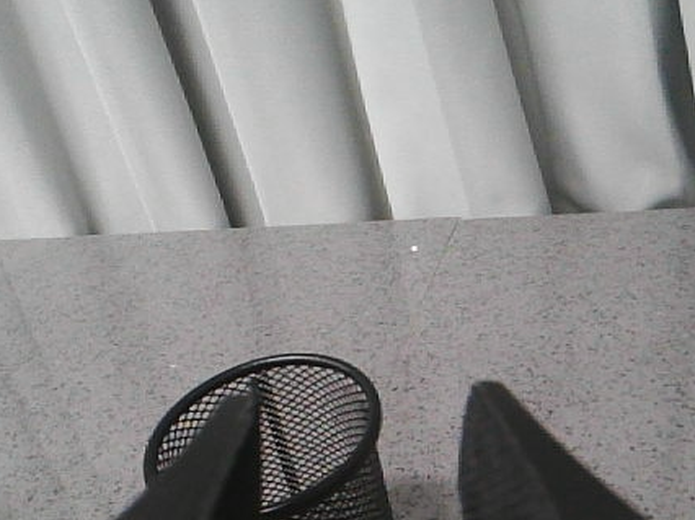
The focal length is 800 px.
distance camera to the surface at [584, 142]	0.63 m
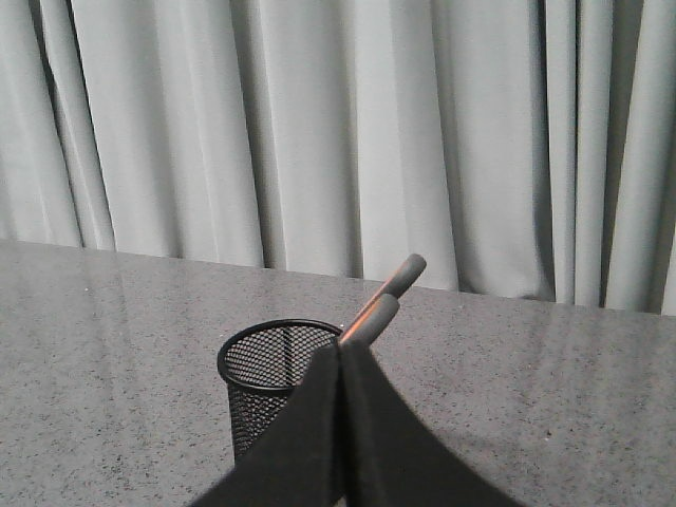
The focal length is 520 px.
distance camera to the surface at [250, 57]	0.70 m
